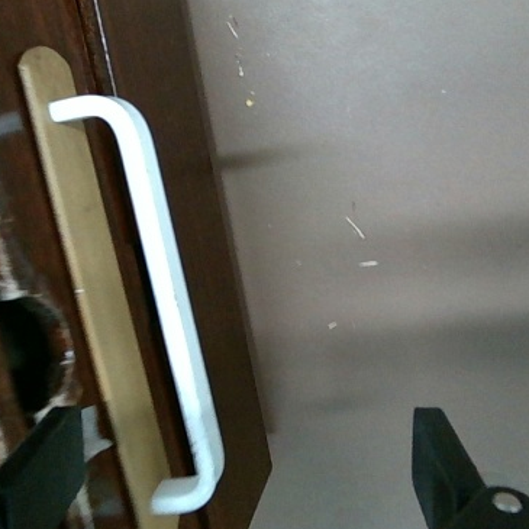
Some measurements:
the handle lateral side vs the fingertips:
left
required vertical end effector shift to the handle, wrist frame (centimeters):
down 5.2
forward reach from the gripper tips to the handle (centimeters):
4.5
